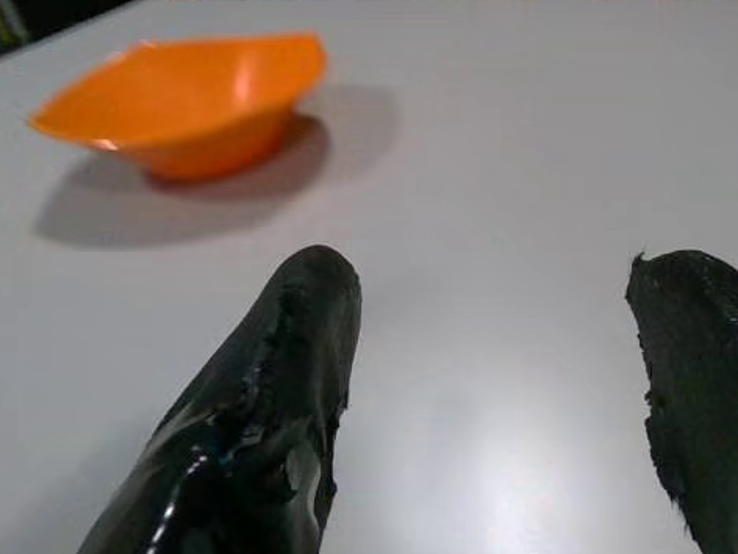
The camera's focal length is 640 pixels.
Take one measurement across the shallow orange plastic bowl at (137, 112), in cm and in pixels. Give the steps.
Physical span ~ 16.3 cm
Edges: (30, 119), (294, 104)
Apparent span = sqrt((294 - 30)**2 + (119 - 104)**2) = 264 px
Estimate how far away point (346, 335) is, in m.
0.093
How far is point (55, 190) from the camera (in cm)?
41.8
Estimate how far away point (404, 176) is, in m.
0.394
